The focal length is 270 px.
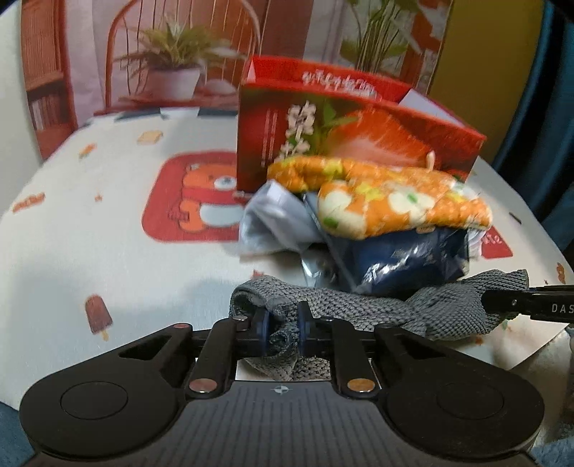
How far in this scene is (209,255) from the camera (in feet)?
0.76

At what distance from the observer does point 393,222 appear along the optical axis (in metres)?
0.16

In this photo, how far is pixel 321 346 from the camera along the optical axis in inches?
3.71

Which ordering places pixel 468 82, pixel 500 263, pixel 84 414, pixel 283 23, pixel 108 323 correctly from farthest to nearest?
1. pixel 468 82
2. pixel 283 23
3. pixel 500 263
4. pixel 108 323
5. pixel 84 414

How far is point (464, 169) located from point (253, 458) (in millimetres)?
375

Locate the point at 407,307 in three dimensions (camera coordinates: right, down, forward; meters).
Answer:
(0.084, 0.043, 0.162)

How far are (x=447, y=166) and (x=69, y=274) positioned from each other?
0.43 metres

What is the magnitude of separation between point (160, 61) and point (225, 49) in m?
0.17

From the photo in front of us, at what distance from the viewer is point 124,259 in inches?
8.36

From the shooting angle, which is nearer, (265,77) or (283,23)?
(265,77)

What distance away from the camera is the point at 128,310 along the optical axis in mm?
179

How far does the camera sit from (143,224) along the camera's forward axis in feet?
0.80

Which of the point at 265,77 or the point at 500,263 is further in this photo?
the point at 265,77

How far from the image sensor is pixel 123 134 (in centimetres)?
38.6

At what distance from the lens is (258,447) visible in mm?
40

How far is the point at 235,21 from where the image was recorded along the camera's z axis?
0.47 metres

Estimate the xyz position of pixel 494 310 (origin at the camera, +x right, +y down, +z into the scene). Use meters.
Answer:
(0.178, 0.056, 0.166)

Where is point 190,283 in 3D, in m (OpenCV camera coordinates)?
(-0.074, 0.034, 0.207)

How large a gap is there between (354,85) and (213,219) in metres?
0.35

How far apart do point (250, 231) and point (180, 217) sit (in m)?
0.09

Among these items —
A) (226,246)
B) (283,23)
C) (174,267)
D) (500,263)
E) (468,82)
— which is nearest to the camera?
(174,267)

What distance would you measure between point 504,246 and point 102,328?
0.50 meters

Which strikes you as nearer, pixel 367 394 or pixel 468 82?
pixel 367 394
